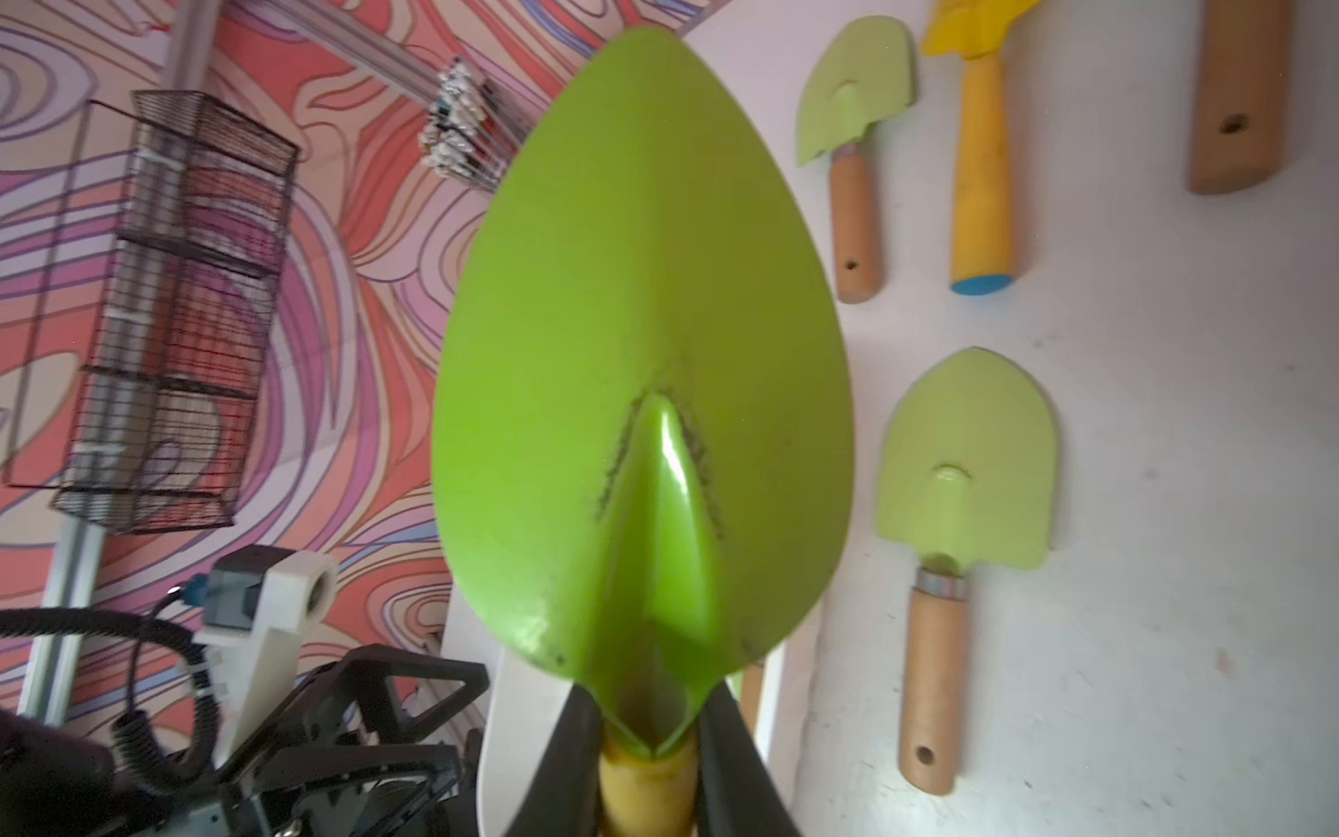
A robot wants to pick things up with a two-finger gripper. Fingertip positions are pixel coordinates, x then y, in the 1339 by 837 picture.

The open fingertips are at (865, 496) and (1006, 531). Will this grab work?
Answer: No

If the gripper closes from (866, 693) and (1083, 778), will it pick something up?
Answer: No

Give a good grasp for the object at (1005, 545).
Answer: [[874, 559], [1075, 598]]

